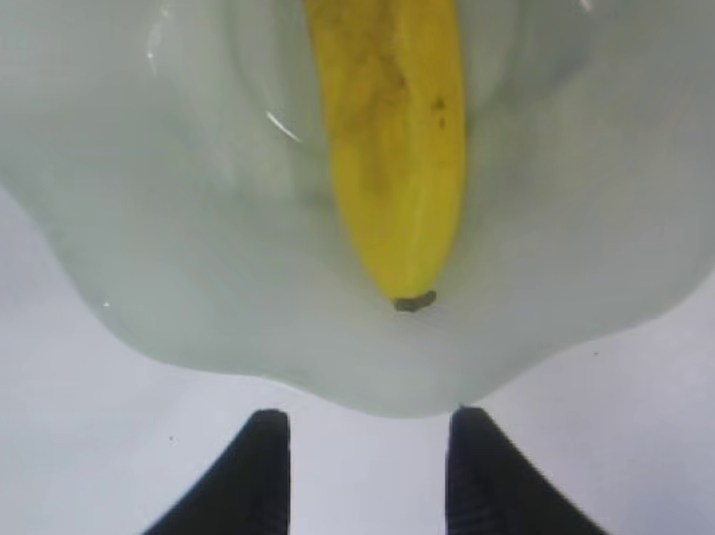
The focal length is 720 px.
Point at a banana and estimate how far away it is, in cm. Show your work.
Position in the image: (384, 121)
Edges: (327, 132), (462, 112)
Apparent span = sqrt((462 - 327)**2 + (132 - 112)**2) = 136 px
Physical span ~ 3.7 cm
Depth = focal length * physical span / apparent span = 720 * 3.7 / 136 = 19.6 cm
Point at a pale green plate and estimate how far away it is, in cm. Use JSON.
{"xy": [588, 238], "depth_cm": 22.8}
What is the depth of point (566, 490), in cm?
23.9
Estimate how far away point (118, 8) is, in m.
0.219
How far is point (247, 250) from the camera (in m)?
0.231
